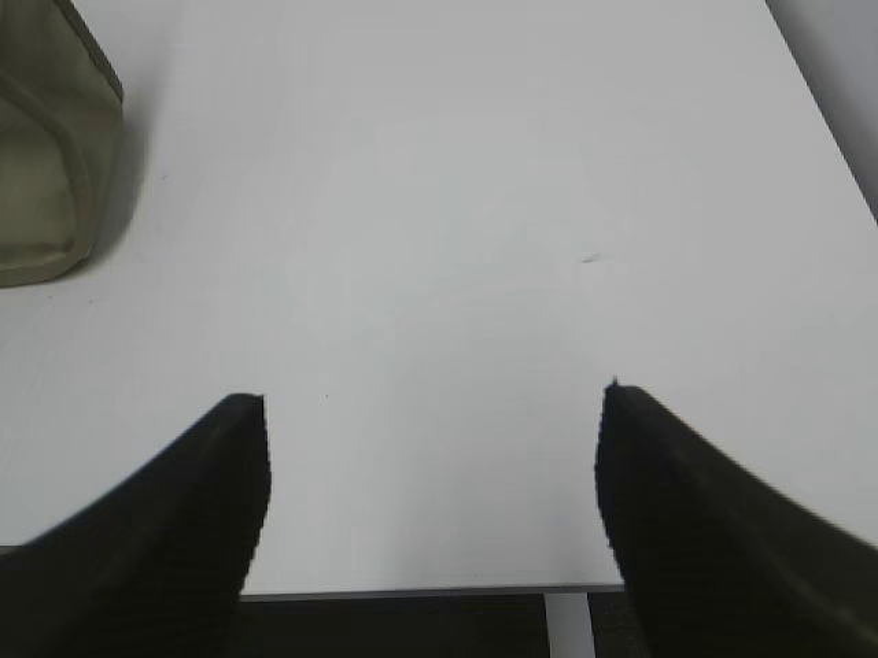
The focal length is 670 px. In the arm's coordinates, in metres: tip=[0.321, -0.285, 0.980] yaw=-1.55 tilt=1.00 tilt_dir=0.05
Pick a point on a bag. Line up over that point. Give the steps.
Bag: pixel (59, 82)
Where the gripper would land: (452, 632)
Offset right in the image ≈ -0.223 m
Offset up in the image ≈ 0.288 m
Image right, in the arm's axes = (cos(yaw), sin(yaw)) = (cos(-1.55), sin(-1.55)) = (0.021, -1.000)
Image up, in the arm's axes = (-sin(yaw), cos(yaw)) = (1.000, 0.021)
Move = offset right × image right + offset up × image up = -0.223 × (0.021, -1.000) + 0.288 × (1.000, 0.021) = (0.283, 0.229) m
New position = tip + move = (0.321, -0.285) + (0.283, 0.229) = (0.604, -0.056) m
Distance to move = √(0.283² + 0.229²) = 0.364 m
Lined up already (within 0.02 m)? 0.364 ≥ 0.02, so no
